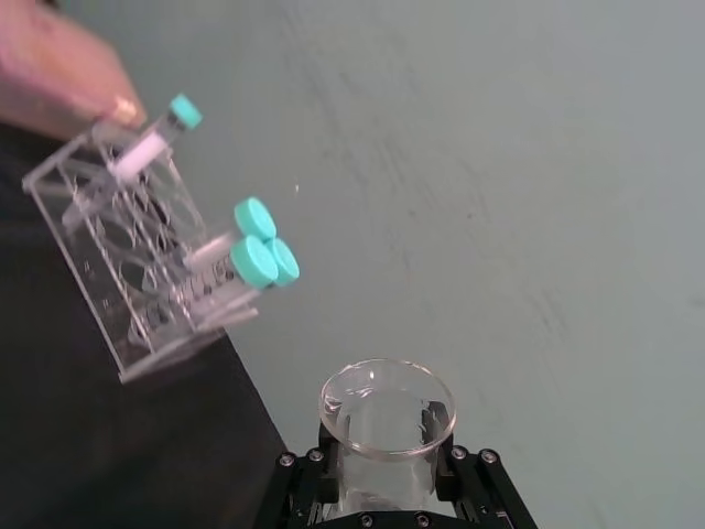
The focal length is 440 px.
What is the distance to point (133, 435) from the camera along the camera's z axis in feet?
0.913

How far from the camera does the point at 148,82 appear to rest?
76.1cm

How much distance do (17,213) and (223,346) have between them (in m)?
0.188

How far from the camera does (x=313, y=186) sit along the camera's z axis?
27.30 inches

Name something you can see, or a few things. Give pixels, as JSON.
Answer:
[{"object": "beaker", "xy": [386, 423]}]

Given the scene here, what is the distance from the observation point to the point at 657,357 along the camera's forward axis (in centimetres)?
58.3

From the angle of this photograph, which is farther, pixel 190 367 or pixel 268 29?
pixel 268 29

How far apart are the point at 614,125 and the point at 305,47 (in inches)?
18.36

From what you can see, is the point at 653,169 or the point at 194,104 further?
the point at 194,104

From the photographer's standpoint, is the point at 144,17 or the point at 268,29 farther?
the point at 144,17

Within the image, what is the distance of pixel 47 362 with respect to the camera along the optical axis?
0.254 m

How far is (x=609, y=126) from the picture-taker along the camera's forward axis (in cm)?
57.9

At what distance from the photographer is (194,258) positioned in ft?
1.045

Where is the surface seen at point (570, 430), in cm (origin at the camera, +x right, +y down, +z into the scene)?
(31.4, 23.7, 61.9)

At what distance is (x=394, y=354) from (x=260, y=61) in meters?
0.520

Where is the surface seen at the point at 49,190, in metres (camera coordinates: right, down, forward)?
(-0.221, -0.055, 0.314)

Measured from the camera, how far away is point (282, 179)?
0.706 m

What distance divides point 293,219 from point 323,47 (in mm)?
274
